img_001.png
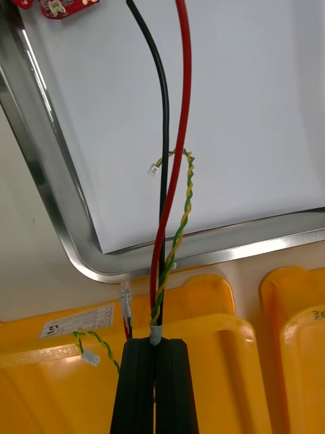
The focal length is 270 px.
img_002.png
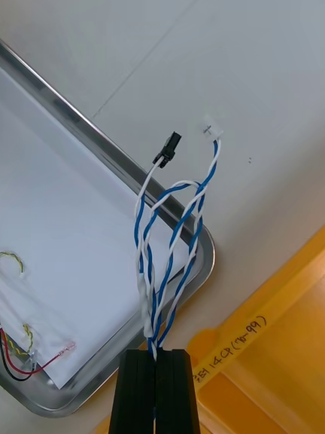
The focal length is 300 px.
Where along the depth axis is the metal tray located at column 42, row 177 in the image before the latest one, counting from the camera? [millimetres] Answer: 202
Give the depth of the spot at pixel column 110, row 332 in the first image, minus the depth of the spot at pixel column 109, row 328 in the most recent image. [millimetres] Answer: -98
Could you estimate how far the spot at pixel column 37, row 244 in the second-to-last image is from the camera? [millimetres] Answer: 261
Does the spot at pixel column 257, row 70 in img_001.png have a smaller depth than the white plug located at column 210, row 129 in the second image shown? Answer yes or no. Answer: yes
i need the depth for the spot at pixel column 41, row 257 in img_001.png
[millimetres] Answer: 265
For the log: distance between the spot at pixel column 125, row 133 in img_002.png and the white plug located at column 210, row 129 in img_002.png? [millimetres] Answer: 83
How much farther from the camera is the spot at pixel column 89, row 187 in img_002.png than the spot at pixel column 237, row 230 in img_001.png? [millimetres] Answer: 62
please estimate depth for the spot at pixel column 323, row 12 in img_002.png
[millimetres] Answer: 266
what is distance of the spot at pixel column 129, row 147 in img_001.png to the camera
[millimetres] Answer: 220
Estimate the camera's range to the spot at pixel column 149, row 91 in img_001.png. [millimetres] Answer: 205
